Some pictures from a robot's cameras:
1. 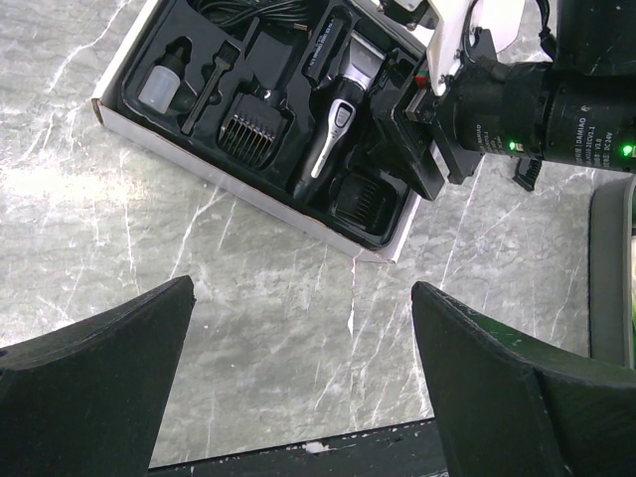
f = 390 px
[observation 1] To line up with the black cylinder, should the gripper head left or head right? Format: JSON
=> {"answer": "right"}
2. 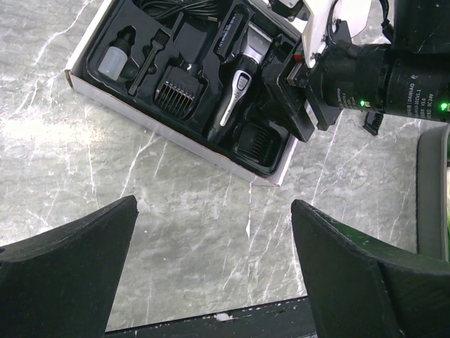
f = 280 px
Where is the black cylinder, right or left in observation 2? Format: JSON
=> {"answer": "right"}
